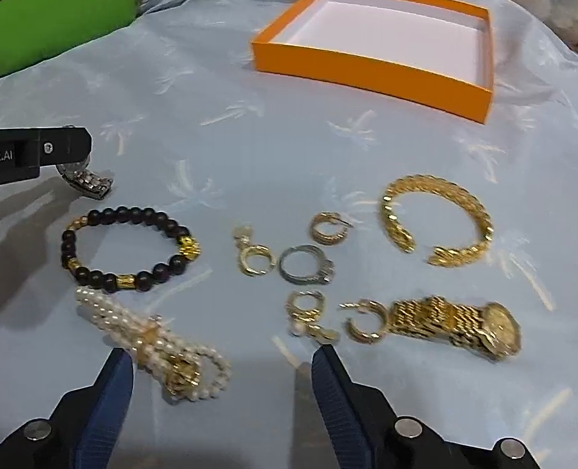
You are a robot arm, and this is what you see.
Seen from the camera, of pixel (375,270) and pixel (121,42) the further one is pixel (121,42).
The distance between the camera and pixel (431,360) comes out to 131 mm.
The segment joining pixel (33,300) and pixel (121,42) has a length of 383 mm.
Comparing how far pixel (354,354) and pixel (324,287) are from the camera, the nearer is pixel (354,354).
Seen from the camera, pixel (33,300) lies at a depth of 145 mm.
Pixel (144,279) has a depth from the camera of 150 mm.
